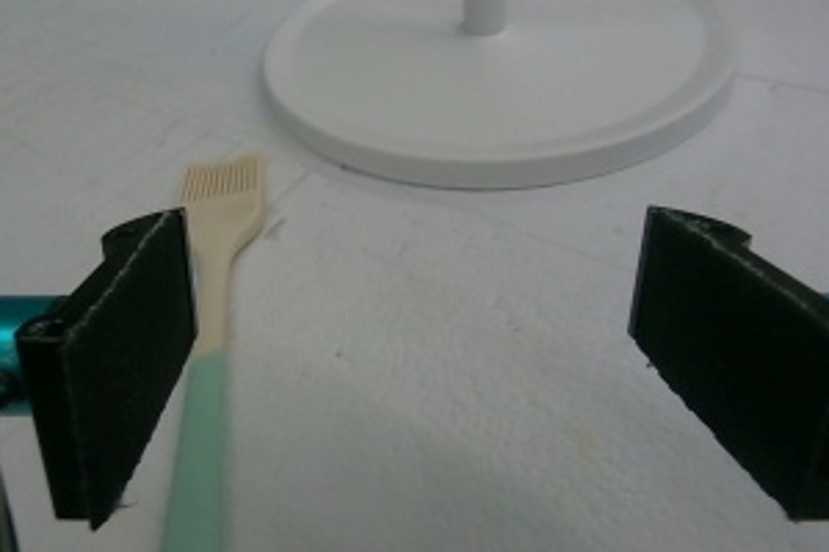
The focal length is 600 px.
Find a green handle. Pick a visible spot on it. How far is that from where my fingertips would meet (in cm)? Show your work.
Where the fingertips would meet: pixel (397, 255), depth ≈ 11.2 cm
Green handle: pixel (194, 517), depth ≈ 13.7 cm
Forward = object depth − fingertip depth = 13.7 − 11.2 = 2.5 cm
Right of the fingertips ≈ -4.4 cm
Down from the fingertips ≈ 6.2 cm
Total distance = √(forward² + right² + down²) = √(2.5² + (-4.4)² + 6.2²) = 8.0 cm
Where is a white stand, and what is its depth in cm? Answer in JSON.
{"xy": [540, 92], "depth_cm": 22.8}
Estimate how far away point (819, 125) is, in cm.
21.0
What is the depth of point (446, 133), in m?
0.217
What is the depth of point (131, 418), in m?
0.077
